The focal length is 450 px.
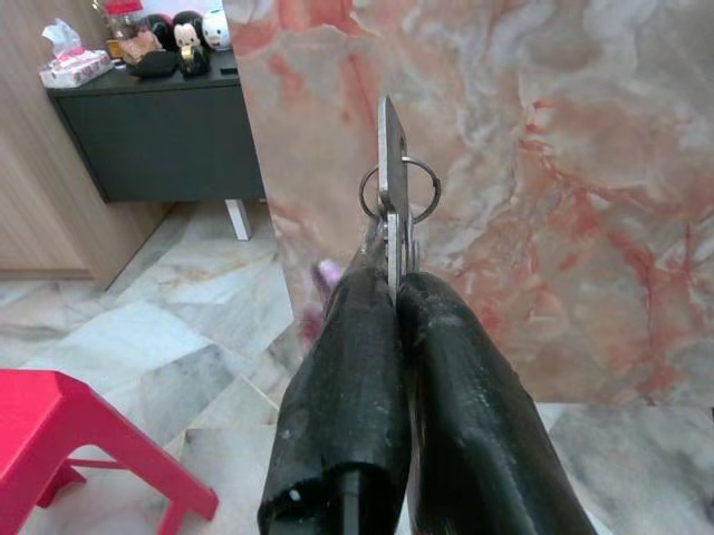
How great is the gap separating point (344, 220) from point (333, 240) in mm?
33

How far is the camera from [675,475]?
0.815m

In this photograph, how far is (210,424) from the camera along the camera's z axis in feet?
3.254

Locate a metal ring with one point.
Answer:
(438, 191)

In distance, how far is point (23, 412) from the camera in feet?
1.711

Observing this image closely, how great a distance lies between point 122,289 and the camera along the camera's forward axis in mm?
1396

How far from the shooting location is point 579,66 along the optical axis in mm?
408

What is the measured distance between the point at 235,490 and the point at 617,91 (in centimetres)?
89.8

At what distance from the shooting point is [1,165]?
1130mm

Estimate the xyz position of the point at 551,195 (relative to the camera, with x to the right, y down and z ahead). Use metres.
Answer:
(0.218, -0.076, 0.486)

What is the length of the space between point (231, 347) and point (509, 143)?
0.923 metres

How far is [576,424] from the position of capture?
90.4cm

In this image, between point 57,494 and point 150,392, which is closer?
point 57,494

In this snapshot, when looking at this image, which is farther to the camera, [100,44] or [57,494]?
[100,44]

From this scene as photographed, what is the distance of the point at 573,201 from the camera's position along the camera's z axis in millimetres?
487

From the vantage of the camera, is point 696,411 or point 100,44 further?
point 100,44

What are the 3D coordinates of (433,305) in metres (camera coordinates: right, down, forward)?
(0.013, 0.007, 0.073)

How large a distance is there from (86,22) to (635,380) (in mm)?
1624
